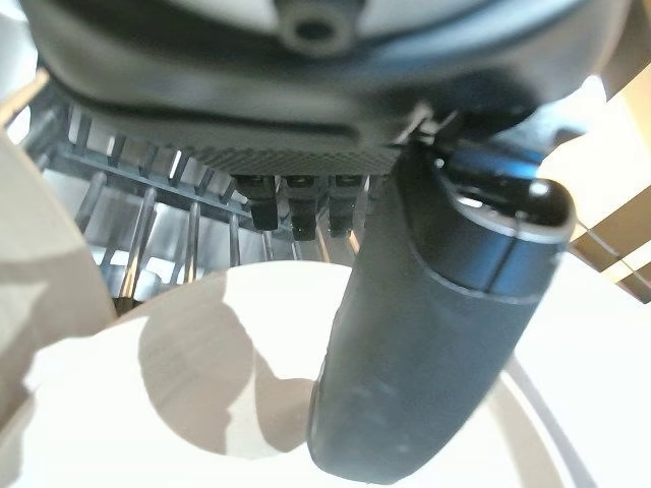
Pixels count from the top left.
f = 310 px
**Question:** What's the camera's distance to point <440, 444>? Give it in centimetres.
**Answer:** Around 7.3 centimetres.

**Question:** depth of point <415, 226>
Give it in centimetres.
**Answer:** Around 5.3 centimetres.

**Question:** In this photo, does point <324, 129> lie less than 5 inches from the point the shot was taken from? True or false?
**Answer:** True.

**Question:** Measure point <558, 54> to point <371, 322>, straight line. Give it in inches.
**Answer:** Around 2.1 inches.

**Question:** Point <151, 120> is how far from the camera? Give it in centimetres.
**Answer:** Around 5.6 centimetres.

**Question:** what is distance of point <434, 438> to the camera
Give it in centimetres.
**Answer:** Around 7.0 centimetres.

